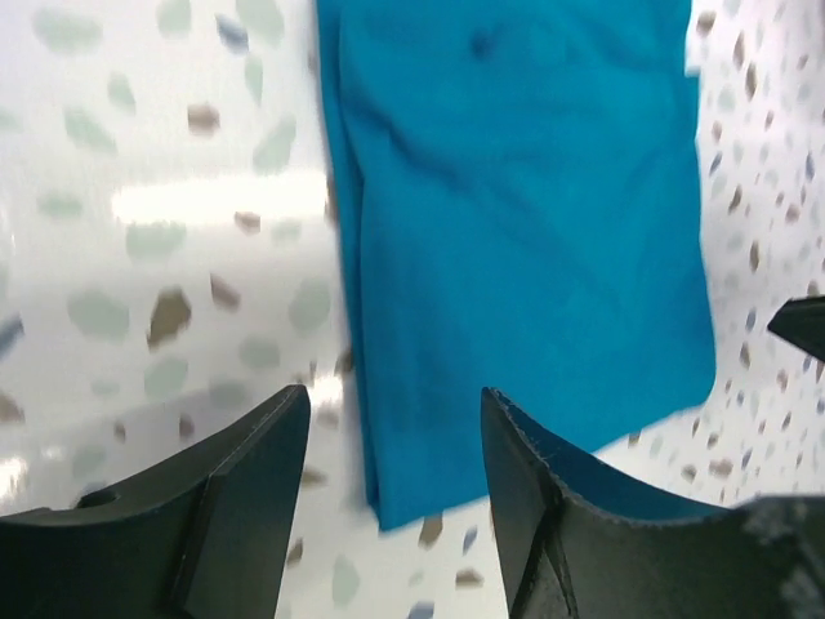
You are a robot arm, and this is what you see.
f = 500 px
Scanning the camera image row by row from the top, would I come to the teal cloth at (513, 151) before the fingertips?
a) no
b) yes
b)
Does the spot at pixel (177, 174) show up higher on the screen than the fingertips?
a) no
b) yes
b)
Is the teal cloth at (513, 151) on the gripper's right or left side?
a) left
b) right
b)
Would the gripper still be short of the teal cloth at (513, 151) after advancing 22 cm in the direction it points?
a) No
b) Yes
a)
